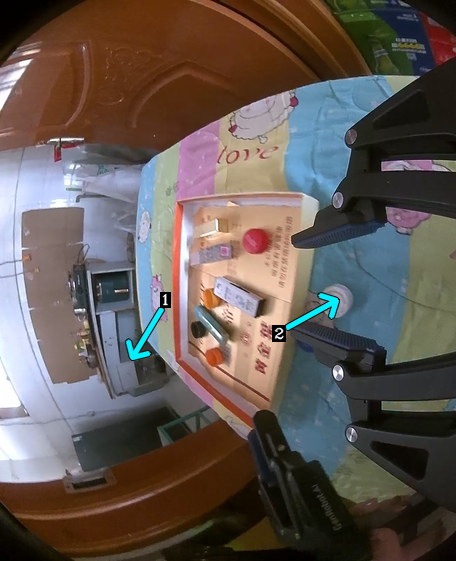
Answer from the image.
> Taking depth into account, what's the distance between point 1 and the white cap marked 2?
about 198.7 centimetres
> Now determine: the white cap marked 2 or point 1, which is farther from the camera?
point 1
